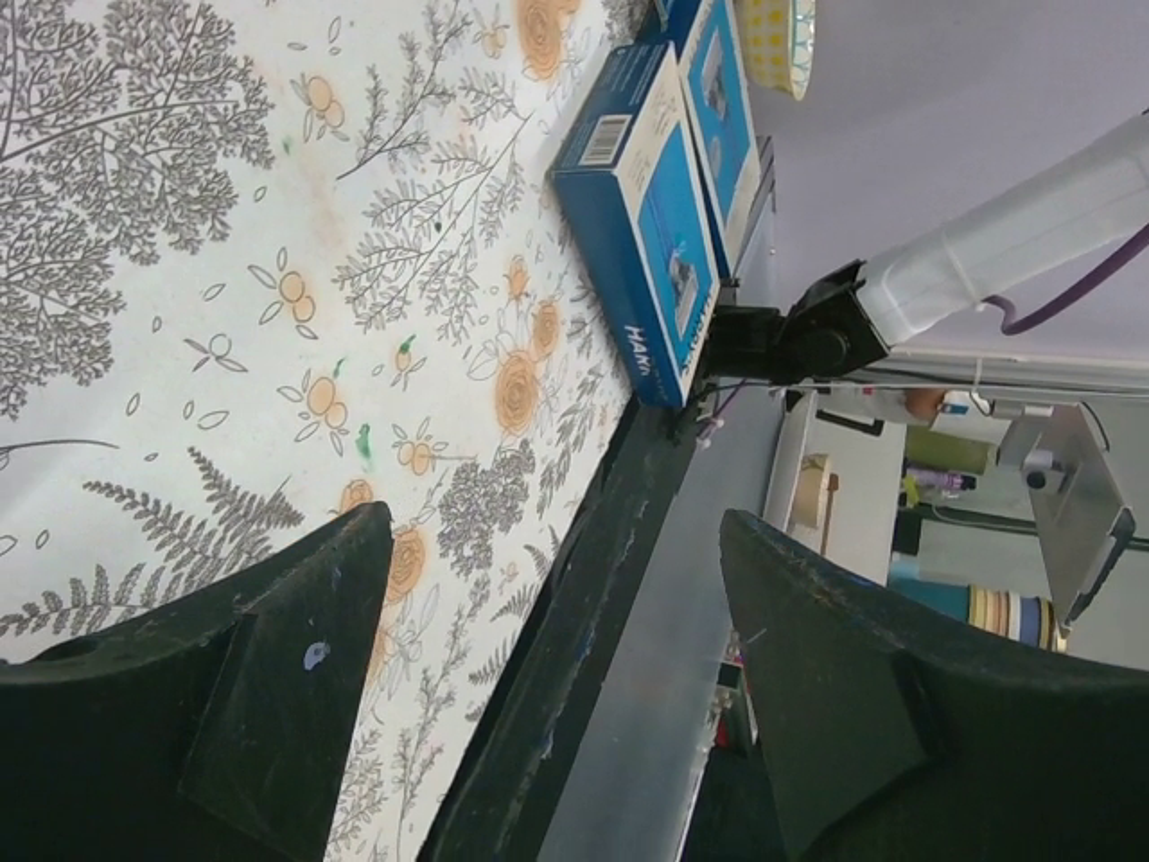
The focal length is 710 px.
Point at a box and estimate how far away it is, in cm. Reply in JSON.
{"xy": [623, 175], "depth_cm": 34.2}
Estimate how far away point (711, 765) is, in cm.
96.9
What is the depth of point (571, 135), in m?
0.366
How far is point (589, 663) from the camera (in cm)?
47.3
